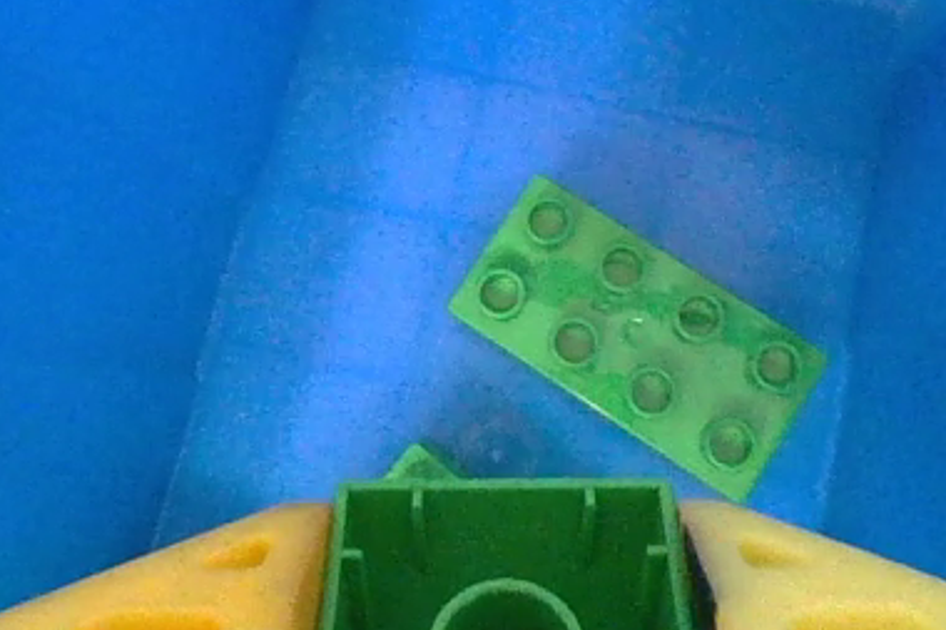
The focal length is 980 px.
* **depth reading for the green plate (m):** 0.18
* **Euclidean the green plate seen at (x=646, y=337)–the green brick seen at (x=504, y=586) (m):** 0.10
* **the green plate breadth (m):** 0.03
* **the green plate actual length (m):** 0.06
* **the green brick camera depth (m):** 0.08
